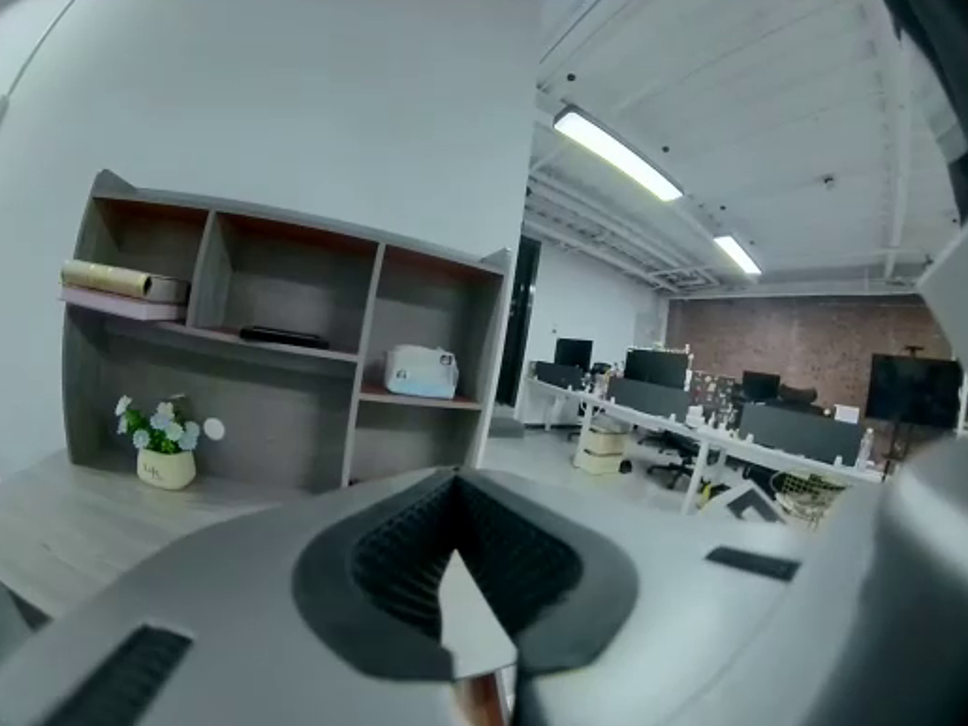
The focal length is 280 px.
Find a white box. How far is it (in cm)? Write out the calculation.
Pixel: (423, 369)
Opposite edges: (386, 367), (457, 376)
Apparent size = √((457 − 386)² + (376 − 367)²) = 72 px
True size ≈ 13.9 cm
Depth = focal length × true size ÷ apparent size = 280 × 13.9 ÷ 72 = 54.1 cm
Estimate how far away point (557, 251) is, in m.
3.83
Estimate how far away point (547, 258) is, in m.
3.78
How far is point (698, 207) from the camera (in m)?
2.36
